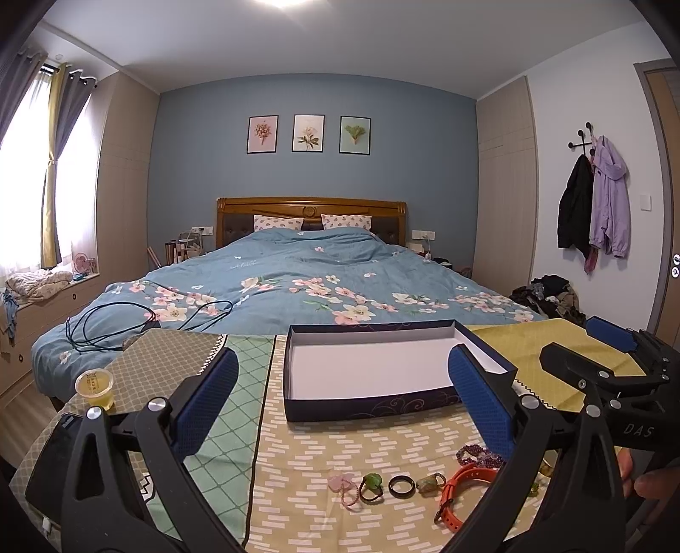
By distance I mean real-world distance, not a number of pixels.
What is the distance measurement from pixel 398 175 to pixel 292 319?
2.190 metres

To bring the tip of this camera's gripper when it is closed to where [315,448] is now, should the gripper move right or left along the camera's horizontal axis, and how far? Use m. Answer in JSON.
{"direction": "left", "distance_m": 0.025}

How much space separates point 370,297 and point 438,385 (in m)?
0.662

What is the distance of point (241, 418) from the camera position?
0.761 feet

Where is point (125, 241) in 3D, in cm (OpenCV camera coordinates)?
(-214.3, -31.6, 189.6)

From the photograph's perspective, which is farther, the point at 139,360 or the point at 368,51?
the point at 368,51

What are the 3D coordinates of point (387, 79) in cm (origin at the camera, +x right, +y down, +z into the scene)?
(46.7, -204.5, 217.5)

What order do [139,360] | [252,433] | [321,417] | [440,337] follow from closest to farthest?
[252,433]
[321,417]
[139,360]
[440,337]

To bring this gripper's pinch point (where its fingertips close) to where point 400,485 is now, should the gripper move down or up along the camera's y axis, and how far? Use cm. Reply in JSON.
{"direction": "down", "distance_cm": 14.3}

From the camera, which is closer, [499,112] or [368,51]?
[368,51]

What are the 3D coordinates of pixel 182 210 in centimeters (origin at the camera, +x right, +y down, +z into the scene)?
(-165.5, -65.3, 228.8)

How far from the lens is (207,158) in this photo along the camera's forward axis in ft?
7.229

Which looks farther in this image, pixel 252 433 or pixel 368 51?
pixel 368 51

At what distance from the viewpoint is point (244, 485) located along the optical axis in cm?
15.0

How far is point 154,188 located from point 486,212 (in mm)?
3553

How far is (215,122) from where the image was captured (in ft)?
6.969

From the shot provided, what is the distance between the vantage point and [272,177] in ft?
7.594

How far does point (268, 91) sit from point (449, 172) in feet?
6.736

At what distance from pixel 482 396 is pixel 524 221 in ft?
7.734

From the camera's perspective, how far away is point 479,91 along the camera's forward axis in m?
2.022

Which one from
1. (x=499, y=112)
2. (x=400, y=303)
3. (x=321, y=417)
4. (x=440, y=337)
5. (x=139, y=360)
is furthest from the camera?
(x=499, y=112)

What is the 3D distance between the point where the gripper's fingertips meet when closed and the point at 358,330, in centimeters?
30.1

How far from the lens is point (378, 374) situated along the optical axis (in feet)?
1.099

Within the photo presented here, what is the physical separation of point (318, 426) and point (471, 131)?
3102 millimetres

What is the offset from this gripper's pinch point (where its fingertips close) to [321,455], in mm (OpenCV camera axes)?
(-20, 131, 67)

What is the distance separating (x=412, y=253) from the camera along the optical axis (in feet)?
6.290

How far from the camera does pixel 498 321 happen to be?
720 mm
